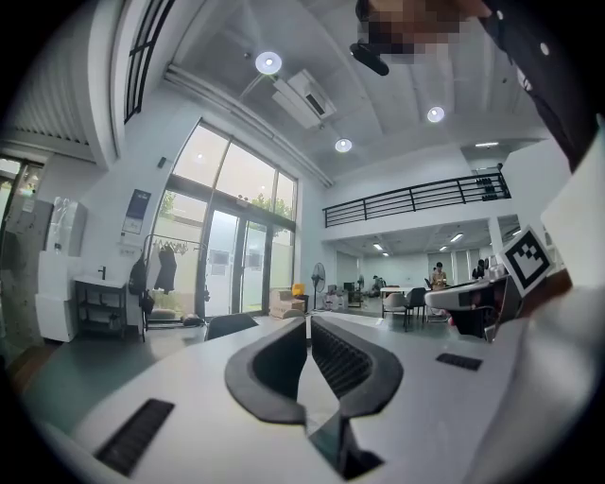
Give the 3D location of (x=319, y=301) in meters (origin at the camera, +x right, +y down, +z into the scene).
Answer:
(0.520, 1.754, 4.171)

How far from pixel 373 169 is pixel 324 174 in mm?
1771

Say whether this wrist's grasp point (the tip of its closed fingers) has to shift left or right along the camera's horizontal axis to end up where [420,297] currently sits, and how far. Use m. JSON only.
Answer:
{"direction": "right", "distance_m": 2.394}

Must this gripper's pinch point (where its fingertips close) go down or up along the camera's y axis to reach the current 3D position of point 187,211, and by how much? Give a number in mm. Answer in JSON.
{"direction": "up", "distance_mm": 685}

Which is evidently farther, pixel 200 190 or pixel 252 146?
pixel 252 146

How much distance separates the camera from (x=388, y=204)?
385.5cm

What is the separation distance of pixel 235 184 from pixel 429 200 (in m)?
5.187

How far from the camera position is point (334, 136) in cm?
417.8

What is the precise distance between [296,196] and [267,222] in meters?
1.652

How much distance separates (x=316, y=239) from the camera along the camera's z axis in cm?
482.1

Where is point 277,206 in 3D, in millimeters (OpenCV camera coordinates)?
(-764, -1125, 4122)

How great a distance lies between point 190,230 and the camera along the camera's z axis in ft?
7.482

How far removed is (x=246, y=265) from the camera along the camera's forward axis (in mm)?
3136

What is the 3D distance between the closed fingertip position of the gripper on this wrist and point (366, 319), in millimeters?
1155

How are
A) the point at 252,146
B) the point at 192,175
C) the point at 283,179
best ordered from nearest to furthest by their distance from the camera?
the point at 192,175 < the point at 252,146 < the point at 283,179

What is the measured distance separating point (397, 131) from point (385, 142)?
1.878ft

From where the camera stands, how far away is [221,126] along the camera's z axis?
2667 mm

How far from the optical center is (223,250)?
9.097ft

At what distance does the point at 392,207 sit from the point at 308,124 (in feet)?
11.300

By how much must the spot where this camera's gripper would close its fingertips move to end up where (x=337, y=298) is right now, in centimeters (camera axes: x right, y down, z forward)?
(107.5, 163.1, 407.6)

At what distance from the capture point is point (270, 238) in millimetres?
3757

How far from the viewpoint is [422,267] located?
5.382m

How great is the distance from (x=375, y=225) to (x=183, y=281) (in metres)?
4.848

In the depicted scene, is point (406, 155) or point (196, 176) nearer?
point (196, 176)

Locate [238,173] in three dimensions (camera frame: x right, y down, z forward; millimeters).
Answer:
(-1621, -1787, 3189)

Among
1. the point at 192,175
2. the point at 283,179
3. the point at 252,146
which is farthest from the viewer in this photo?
the point at 283,179
